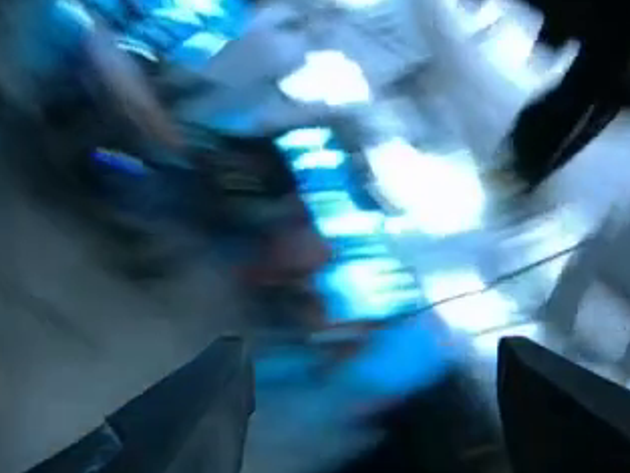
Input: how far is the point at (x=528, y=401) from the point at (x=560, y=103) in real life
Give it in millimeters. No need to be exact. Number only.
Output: 218
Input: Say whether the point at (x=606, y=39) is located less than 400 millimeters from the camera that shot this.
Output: yes
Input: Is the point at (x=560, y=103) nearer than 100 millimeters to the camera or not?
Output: no
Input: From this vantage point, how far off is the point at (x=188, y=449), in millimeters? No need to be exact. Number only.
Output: 73
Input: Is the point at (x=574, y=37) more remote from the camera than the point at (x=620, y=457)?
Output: yes
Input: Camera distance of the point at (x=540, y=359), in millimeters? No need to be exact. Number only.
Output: 93
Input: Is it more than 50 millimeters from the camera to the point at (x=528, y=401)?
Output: yes
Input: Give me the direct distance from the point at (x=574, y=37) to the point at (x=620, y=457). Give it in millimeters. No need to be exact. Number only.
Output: 225
